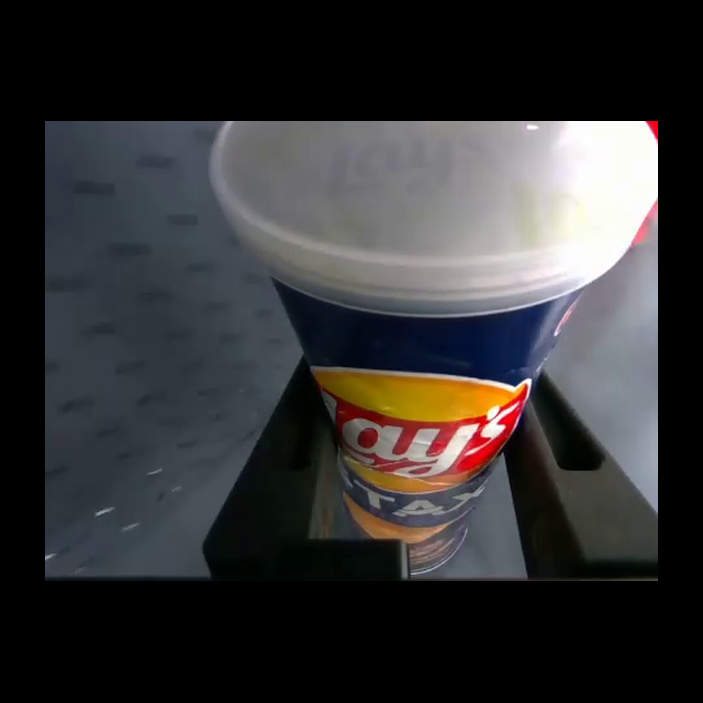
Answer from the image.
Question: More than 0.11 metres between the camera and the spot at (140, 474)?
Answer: yep

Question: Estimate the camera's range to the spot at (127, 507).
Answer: around 0.257 metres

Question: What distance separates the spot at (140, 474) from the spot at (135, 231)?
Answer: around 0.142 metres

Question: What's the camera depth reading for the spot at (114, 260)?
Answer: around 0.194 metres

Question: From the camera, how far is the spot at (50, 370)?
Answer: around 0.196 metres

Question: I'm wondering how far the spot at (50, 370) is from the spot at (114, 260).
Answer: around 0.056 metres

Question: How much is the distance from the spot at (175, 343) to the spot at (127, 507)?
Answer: around 0.106 metres

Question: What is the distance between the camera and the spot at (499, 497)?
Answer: around 0.252 metres

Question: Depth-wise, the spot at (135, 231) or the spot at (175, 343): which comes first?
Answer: the spot at (135, 231)

